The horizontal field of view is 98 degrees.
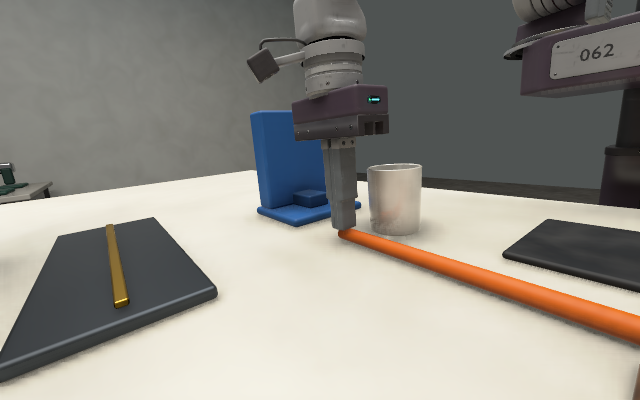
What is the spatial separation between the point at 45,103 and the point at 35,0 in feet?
4.189

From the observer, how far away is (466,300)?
20.8cm

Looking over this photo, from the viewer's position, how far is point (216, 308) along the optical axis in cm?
22.2

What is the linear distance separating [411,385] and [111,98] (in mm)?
5391

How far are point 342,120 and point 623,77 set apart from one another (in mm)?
402

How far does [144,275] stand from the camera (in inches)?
10.37

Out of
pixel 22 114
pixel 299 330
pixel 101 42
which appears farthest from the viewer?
pixel 101 42

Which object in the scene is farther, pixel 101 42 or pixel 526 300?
pixel 101 42

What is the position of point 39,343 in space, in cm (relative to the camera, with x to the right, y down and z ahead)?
(-17.8, 9.1, 17.8)

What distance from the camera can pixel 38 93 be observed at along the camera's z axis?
3724mm

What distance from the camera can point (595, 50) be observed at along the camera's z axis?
1.267 feet

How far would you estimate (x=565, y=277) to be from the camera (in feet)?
0.749

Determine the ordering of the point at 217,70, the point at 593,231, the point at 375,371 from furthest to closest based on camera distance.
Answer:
1. the point at 217,70
2. the point at 593,231
3. the point at 375,371

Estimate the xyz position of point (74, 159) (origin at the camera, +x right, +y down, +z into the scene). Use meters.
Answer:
(-3.526, -0.582, 4.026)

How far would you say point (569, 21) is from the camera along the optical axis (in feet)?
1.509

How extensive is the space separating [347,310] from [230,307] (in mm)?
93

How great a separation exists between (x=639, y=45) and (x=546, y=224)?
267mm

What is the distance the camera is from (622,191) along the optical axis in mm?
569

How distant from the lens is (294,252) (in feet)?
1.053

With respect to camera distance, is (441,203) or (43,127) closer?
(441,203)

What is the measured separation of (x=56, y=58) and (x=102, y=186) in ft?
5.868

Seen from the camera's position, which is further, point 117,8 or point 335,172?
point 117,8

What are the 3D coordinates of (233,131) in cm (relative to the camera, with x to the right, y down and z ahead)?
(-166.1, -131.5, 538.3)
